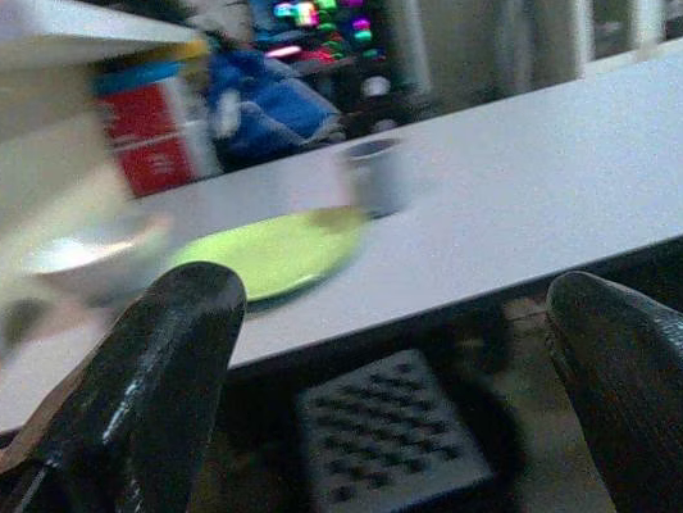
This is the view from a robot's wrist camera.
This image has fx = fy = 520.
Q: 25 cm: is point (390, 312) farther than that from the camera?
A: Yes.
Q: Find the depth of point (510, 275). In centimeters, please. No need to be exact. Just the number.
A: 44
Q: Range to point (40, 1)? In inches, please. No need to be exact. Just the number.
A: 20
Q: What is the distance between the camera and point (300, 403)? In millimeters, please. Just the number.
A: 1115
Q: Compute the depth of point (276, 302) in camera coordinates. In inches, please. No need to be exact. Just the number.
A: 20
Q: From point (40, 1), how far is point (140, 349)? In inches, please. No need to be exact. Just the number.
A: 23
